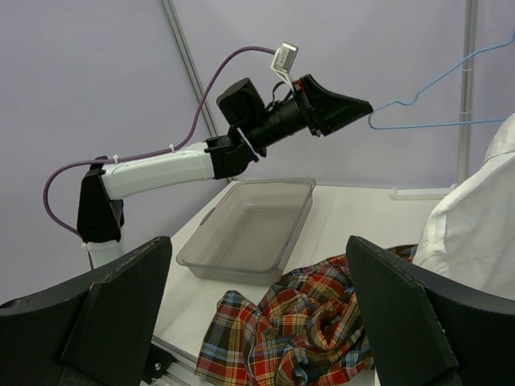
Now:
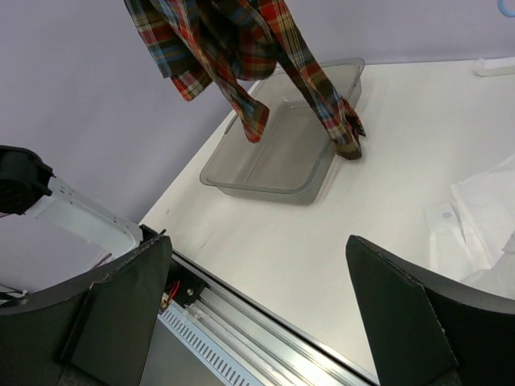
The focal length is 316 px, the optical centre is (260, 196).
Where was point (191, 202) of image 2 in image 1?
hidden
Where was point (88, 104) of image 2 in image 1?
hidden
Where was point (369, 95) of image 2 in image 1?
[318, 206]
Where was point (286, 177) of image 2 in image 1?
[251, 264]
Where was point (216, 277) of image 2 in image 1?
[184, 350]
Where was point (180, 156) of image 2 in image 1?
hidden
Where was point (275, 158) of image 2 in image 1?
[242, 249]
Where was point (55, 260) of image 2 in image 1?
hidden
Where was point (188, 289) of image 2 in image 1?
[156, 364]
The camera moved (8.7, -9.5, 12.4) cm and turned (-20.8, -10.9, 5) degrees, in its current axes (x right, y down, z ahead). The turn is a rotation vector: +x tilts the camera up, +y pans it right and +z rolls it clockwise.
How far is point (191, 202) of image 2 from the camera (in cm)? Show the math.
In image 1: hidden, so can't triangulate
Depth ≈ 87.0 cm
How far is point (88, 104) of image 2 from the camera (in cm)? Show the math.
In image 1: hidden, so can't triangulate
Depth ≈ 78.5 cm
